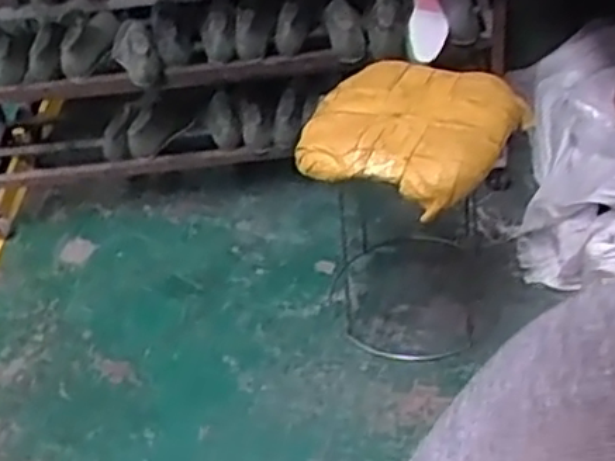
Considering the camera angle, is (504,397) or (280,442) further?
(280,442)

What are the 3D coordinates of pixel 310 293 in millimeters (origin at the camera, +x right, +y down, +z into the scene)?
(6, 132, 1844)

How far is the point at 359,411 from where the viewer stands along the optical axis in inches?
61.35

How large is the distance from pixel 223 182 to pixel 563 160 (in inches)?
31.59

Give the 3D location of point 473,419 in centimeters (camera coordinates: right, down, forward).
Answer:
(4.1, 4.7, 21.4)

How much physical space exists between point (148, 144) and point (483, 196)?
31.52 inches

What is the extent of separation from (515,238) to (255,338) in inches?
23.86

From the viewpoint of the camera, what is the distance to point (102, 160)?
2.125 meters

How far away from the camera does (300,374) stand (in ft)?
5.424

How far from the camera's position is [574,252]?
1.698 m

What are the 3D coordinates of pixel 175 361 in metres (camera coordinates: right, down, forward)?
(-0.256, 0.254, 1.692)

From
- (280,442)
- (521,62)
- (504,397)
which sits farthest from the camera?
(521,62)

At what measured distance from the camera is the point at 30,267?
198.8cm

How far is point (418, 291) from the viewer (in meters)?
1.787

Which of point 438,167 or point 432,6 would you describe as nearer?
point 438,167

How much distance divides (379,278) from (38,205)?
0.843m

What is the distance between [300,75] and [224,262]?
0.463 meters

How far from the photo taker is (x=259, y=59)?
6.085 feet

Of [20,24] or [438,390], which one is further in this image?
[20,24]

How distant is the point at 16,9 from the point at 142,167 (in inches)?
21.38

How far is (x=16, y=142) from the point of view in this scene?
2.233 metres

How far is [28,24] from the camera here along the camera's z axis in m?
2.301

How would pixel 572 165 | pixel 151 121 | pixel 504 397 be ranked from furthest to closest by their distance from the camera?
pixel 151 121 > pixel 572 165 > pixel 504 397
